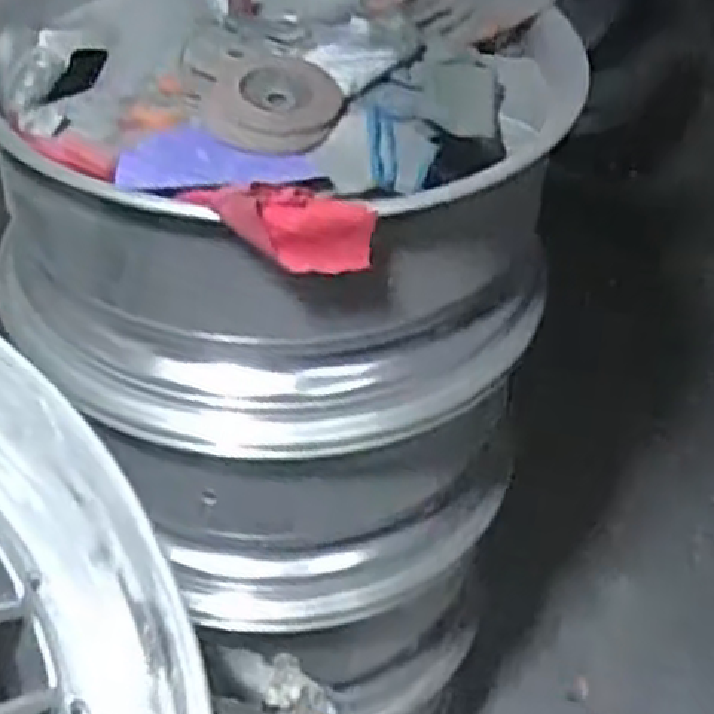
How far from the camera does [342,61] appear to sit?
881mm

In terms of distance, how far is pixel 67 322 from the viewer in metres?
0.898

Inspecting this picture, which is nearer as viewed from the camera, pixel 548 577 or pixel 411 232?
pixel 411 232

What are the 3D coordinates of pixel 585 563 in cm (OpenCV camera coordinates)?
(29.2, 26.3, 152.3)

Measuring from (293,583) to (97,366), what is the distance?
0.268m

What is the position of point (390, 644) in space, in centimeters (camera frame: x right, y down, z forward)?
(3.4, 29.4, 121.4)

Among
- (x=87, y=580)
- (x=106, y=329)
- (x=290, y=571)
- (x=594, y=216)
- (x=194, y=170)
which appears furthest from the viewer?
(x=594, y=216)

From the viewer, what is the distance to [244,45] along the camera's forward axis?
90.5cm

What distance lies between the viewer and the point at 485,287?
896 millimetres

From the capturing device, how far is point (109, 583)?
1.900 feet

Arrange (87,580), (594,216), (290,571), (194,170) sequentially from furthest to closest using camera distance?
(594,216), (290,571), (194,170), (87,580)

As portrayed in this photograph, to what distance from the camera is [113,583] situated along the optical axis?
0.579 m

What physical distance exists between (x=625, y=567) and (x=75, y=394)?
2.833 feet

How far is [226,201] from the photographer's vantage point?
0.748 metres

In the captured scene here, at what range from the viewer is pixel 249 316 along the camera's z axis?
84.4cm

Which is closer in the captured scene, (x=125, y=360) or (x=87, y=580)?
(x=87, y=580)

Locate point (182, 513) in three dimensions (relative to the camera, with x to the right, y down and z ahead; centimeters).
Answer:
(-14.5, 12.9, 96.7)

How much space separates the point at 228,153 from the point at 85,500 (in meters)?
0.310

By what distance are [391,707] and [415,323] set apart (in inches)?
18.37

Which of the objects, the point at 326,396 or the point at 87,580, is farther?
the point at 326,396

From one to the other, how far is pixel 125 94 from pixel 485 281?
0.307 metres

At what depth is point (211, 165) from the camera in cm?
79.3

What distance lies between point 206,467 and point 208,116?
0.277 m
